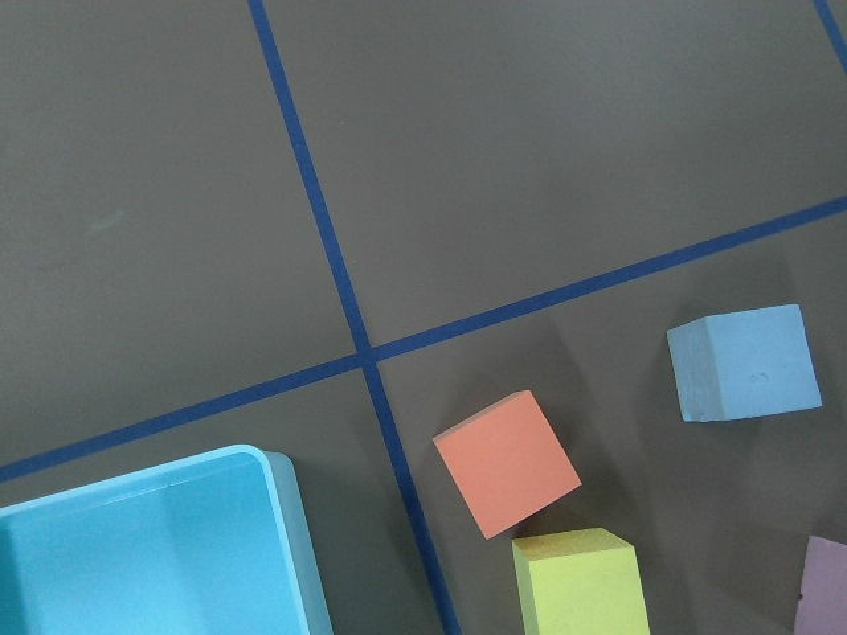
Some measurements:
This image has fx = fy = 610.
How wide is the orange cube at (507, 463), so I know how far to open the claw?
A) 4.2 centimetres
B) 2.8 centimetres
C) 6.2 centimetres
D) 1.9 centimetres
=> C
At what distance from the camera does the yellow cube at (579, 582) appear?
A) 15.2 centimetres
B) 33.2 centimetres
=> B
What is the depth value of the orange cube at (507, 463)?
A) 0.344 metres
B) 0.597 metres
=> A
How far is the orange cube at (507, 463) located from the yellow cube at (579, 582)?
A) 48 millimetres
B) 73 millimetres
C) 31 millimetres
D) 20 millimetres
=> B
